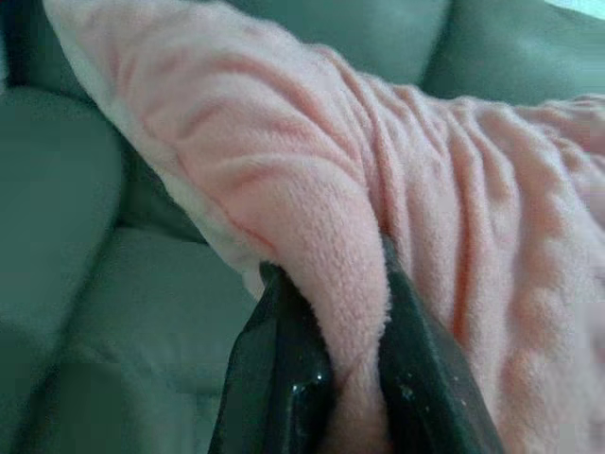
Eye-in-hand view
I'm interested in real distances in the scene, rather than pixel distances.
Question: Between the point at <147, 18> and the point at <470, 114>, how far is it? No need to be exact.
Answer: 0.12 m

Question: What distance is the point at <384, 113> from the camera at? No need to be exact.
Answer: 0.12 m

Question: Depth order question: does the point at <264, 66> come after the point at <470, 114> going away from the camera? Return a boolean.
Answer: false

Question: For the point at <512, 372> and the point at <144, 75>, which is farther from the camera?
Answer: the point at <144, 75>

